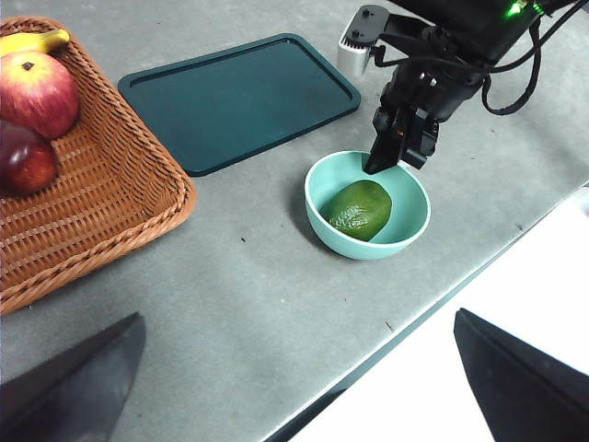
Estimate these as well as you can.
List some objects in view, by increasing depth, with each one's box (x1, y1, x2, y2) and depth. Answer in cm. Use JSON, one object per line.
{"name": "red apple", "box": [0, 120, 58, 196], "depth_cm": 33.3}
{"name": "red apple", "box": [0, 51, 79, 139], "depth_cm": 36.4}
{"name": "green avocado", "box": [320, 180, 392, 241], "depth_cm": 38.7}
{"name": "brown wicker basket", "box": [0, 17, 196, 314], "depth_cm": 39.5}
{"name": "yellow banana", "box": [0, 29, 70, 57], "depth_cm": 39.7}
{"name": "mint green bowl", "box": [305, 151, 431, 260], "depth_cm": 40.9}
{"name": "dark green tray", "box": [118, 34, 361, 176], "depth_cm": 49.1}

